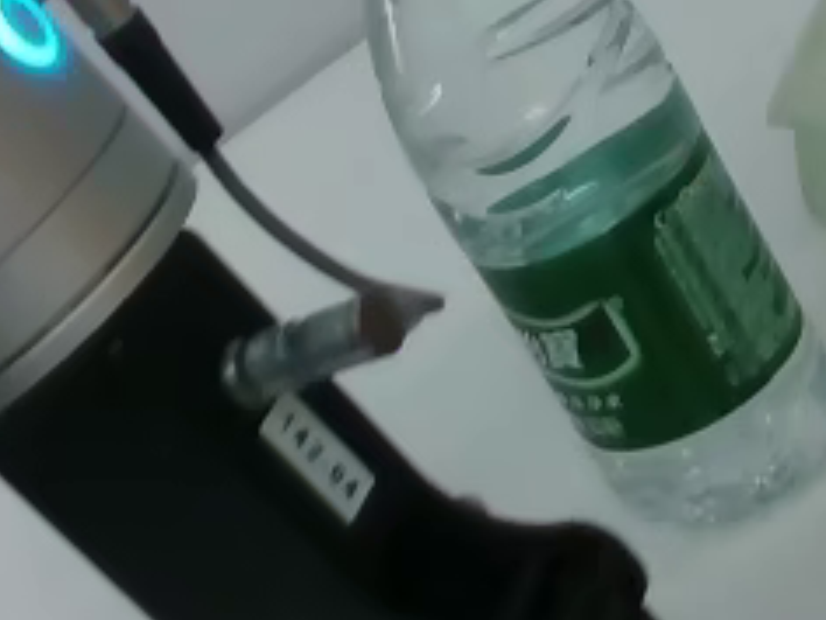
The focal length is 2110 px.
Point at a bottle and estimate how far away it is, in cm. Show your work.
Position in the image: (544, 117)
Endpoints: (437, 211), (676, 78)
Size in the image = √((676 - 437)² + (211 - 78)²) = 274 px
True size ≈ 5.8 cm
Distance = focal length × true size / size in the image = 2110 × 5.8 / 274 = 44.7 cm
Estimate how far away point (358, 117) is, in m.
0.843
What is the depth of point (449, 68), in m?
0.434
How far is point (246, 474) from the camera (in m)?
0.308
